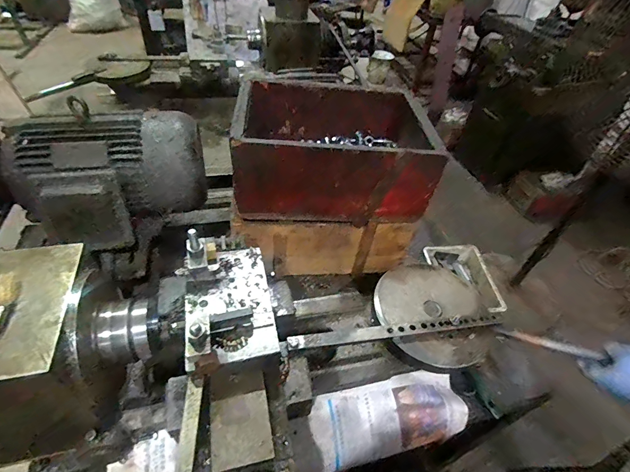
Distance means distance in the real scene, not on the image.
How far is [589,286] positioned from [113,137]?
2.23 meters

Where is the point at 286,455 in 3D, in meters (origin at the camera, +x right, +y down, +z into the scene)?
(-0.033, 0.253, 0.406)

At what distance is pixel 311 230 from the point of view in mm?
671

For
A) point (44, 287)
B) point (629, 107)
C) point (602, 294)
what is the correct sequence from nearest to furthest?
point (44, 287)
point (629, 107)
point (602, 294)

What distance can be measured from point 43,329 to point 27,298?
1.69 inches

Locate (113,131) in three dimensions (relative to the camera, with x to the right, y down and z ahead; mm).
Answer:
(-340, -176, 596)

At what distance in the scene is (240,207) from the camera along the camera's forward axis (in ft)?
2.05

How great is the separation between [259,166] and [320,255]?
0.775 ft

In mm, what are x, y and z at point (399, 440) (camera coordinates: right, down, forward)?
(132, 321, 553)

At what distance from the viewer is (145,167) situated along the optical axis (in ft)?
1.98

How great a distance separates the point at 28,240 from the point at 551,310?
2.00 metres

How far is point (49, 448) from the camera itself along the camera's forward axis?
0.49 meters

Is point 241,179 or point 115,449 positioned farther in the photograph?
point 241,179

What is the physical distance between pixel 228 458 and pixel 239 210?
0.38 m

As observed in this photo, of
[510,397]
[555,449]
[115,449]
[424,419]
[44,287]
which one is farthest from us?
[555,449]

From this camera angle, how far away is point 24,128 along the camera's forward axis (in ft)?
1.82

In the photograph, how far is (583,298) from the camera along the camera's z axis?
1.86 metres

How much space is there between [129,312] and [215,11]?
2678 mm

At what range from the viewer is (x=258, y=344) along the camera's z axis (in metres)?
0.44

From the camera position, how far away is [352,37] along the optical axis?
123.3cm

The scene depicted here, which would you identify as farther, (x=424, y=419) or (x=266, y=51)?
(x=266, y=51)

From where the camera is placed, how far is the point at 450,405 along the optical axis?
0.58 m

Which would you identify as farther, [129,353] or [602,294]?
[602,294]
